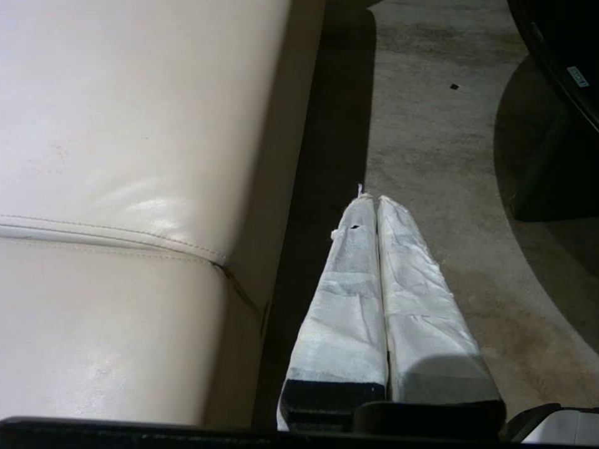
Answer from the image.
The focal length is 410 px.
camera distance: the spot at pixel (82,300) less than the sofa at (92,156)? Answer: yes
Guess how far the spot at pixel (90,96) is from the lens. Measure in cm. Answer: Roughly 37.9 centimetres from the viewpoint.
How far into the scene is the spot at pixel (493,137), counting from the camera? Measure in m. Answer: 0.849 metres from the camera.
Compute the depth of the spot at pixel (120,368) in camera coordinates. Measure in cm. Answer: Looks like 27.5 centimetres.
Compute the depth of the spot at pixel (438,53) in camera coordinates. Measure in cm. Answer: It's about 96.8 centimetres away.
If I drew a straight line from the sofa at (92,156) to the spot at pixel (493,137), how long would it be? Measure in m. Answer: 0.788 metres or so.
